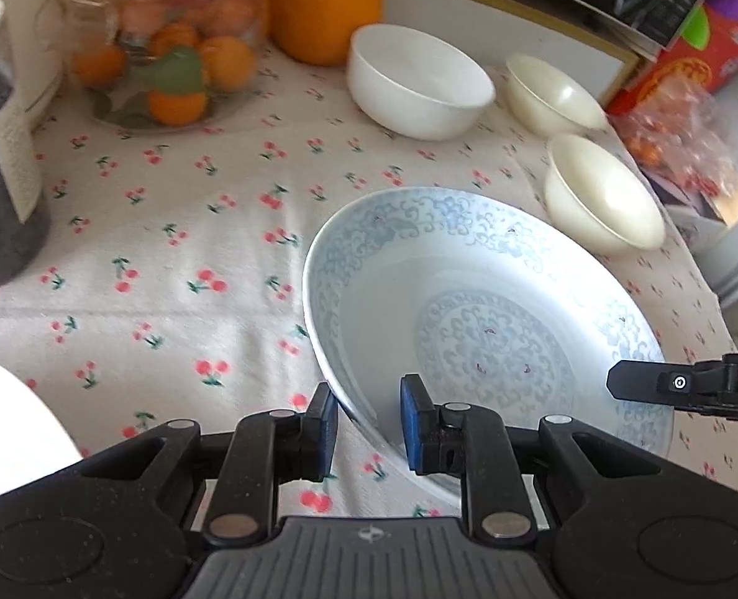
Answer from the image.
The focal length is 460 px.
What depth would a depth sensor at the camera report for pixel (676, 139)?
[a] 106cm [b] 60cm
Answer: b
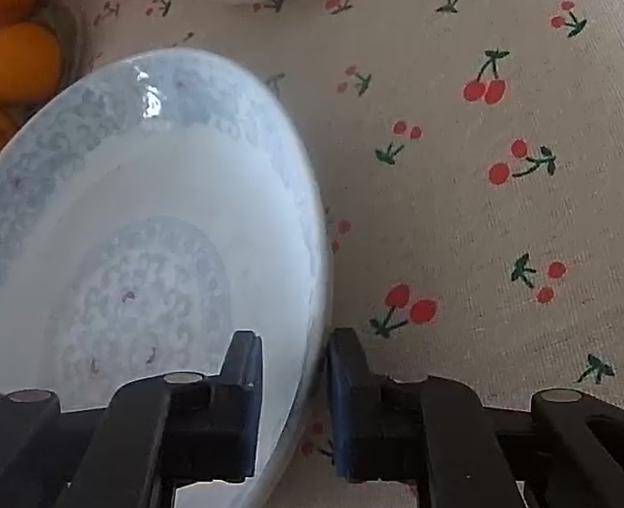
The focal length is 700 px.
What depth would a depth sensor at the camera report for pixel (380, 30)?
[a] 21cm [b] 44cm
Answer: a
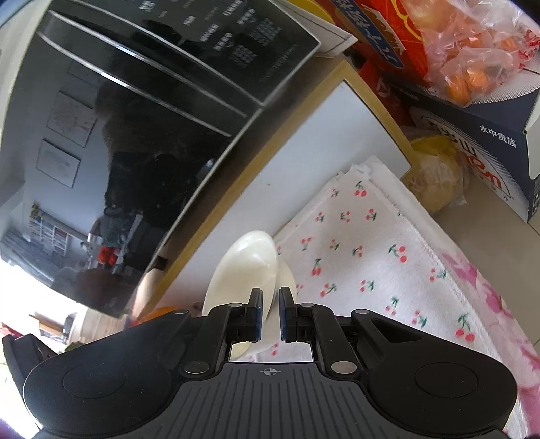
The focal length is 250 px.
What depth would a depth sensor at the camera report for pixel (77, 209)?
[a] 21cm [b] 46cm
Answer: a
